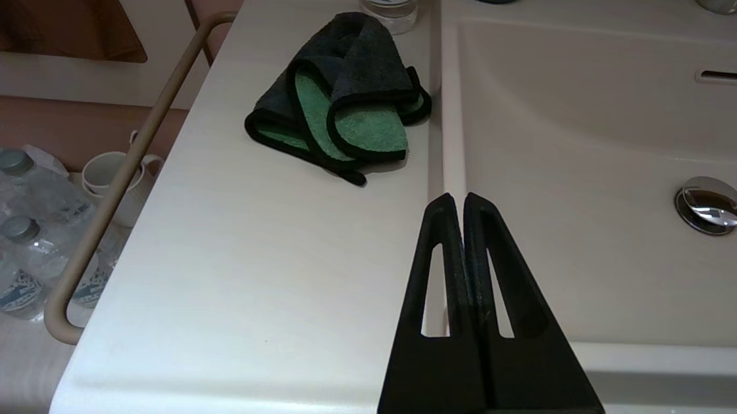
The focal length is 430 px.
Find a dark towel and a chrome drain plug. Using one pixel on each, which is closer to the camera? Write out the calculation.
Dark towel: at (334, 110), depth ~ 33.9 cm
Chrome drain plug: at (712, 209), depth ~ 43.5 cm
Depths: 33.9 < 43.5
Closer: dark towel
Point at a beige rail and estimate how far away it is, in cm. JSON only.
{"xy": [66, 332], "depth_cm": 28.6}
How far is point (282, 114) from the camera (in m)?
0.355
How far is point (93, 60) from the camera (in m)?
0.599
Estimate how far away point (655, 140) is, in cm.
48.4
